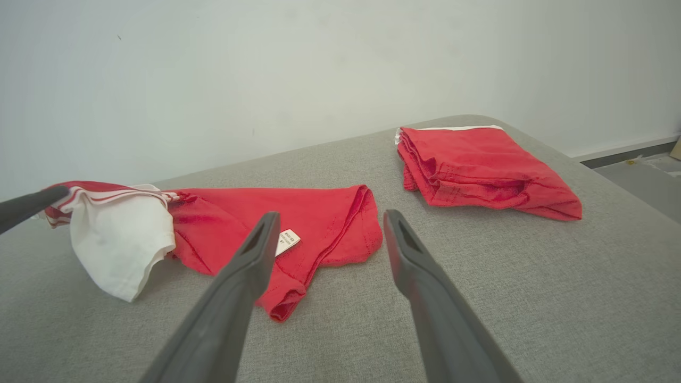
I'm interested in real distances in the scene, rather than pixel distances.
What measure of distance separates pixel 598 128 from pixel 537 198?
775 millimetres

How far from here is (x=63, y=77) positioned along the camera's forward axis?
0.51m

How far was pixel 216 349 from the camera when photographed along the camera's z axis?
0.06 meters

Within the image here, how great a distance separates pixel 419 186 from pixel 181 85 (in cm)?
56.4

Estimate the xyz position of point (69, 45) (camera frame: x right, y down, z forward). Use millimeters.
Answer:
(-544, -328, 479)

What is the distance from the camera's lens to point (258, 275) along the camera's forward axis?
0.08 meters

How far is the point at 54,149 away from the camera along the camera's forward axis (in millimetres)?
582

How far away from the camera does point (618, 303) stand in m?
0.18

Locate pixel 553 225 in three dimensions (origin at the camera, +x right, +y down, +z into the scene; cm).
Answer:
(20.3, 1.5, 24.1)

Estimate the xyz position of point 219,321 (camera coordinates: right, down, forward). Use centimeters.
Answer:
(-3.0, 2.7, 6.2)

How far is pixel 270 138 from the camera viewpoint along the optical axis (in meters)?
0.63

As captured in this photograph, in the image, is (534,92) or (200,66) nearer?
(200,66)

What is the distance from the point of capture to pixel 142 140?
599 mm

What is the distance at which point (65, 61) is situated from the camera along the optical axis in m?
0.49

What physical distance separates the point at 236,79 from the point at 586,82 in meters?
0.87

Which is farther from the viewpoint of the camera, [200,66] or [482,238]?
[200,66]

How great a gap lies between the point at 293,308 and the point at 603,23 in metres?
0.90

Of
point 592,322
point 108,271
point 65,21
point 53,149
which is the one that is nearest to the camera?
point 592,322

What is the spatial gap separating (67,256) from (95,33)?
1.501ft

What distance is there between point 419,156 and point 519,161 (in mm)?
106

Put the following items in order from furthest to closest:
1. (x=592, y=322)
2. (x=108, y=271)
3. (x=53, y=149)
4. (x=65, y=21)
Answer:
(x=53, y=149) > (x=65, y=21) > (x=108, y=271) > (x=592, y=322)

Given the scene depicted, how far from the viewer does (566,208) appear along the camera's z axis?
0.24 metres

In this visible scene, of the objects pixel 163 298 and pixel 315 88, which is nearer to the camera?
pixel 163 298
